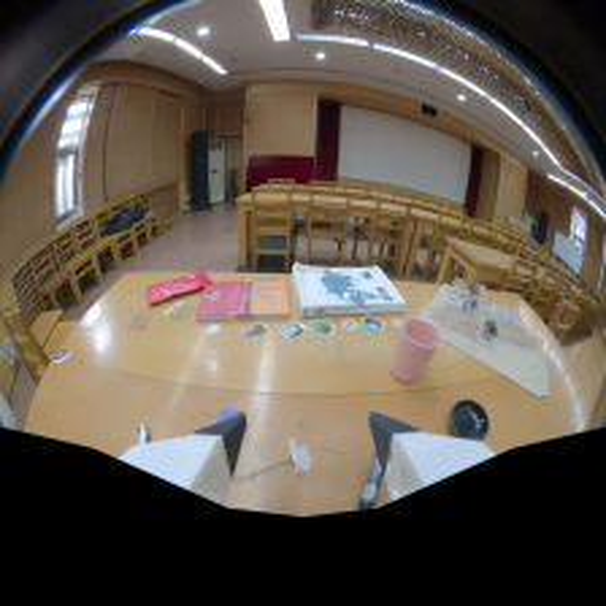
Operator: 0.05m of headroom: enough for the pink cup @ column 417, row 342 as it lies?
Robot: no
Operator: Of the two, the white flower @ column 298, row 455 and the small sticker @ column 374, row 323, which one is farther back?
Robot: small sticker
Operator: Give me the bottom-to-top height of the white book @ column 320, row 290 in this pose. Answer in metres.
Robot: 0.037
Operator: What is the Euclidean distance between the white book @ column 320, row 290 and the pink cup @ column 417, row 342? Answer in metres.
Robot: 0.284
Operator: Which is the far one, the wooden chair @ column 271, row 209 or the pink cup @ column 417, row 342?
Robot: wooden chair
